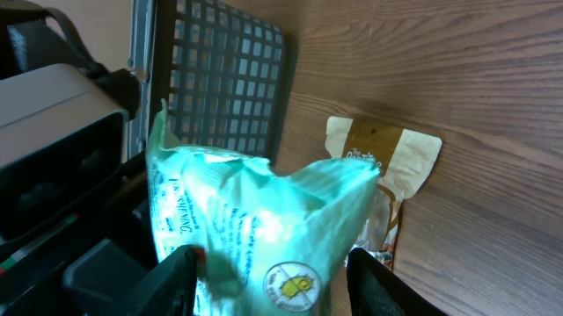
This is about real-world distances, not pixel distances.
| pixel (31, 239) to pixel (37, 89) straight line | 6.5 cm. |
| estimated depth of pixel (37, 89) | 7.7 cm. |
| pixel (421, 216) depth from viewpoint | 34.7 cm. |
